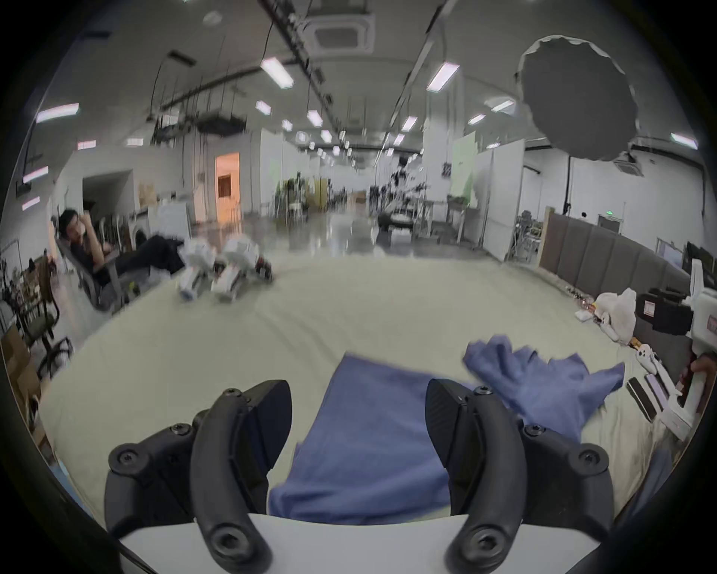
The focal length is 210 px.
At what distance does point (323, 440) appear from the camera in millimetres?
249

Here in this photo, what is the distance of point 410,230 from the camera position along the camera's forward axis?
3859mm

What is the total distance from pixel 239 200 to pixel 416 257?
6.01m

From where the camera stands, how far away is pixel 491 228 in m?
2.89

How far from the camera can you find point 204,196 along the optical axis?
17.543 feet

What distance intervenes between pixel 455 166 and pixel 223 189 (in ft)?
22.23

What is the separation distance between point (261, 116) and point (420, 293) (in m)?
7.93

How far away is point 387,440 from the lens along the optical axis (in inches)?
10.01

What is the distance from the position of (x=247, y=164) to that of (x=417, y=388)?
7359 mm

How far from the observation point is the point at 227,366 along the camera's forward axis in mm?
356

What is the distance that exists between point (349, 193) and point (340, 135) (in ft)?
7.06

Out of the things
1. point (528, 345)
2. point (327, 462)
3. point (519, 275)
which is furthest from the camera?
point (519, 275)

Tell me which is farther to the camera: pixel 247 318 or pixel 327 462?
pixel 247 318

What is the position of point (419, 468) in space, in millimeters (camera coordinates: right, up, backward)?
(81, -245, -210)

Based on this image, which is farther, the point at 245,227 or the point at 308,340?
the point at 245,227

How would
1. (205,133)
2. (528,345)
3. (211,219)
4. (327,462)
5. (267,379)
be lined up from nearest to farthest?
(327,462) < (267,379) < (528,345) < (205,133) < (211,219)

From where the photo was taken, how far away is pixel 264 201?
19.356 ft

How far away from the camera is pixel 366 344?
1.501ft

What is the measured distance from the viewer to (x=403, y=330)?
50.8 centimetres

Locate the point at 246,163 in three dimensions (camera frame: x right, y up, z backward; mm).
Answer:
(-3544, 3895, -5316)

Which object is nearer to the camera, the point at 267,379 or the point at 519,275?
the point at 267,379

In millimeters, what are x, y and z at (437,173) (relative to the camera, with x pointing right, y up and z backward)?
(2098, 3060, -4931)

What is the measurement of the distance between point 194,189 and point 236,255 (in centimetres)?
717.8
